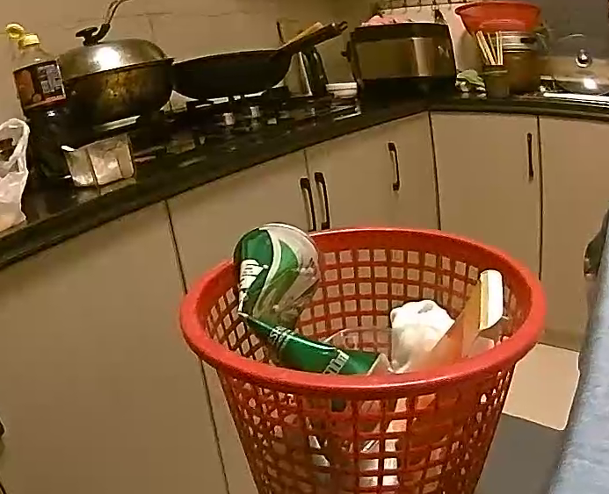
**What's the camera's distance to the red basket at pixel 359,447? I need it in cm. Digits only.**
23.8

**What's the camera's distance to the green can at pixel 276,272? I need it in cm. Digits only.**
29.4

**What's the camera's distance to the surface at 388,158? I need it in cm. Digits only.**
142.4

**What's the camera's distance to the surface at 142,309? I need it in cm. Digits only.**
75.3

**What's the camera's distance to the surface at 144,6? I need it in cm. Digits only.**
137.9

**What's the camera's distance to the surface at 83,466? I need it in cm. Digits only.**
66.8

